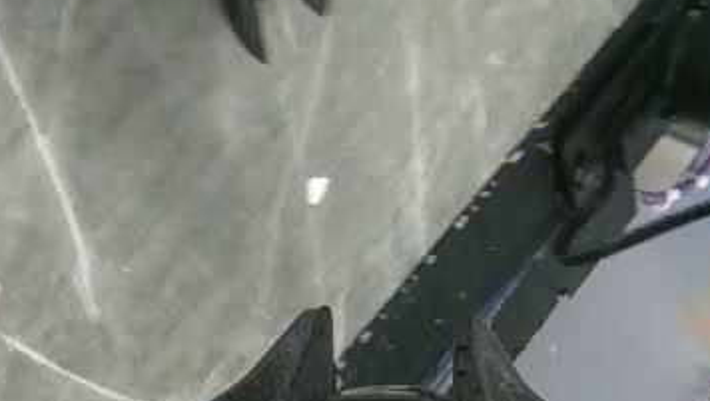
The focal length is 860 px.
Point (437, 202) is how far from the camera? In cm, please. It's roughly 33.8 cm from the lens.
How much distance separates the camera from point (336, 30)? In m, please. Depth: 0.265 m.
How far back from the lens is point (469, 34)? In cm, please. Roughly 31.1 cm.
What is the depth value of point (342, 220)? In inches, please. It's about 11.9 in away.
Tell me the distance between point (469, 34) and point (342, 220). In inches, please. Looks like 3.2 in.
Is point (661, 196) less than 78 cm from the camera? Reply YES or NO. YES
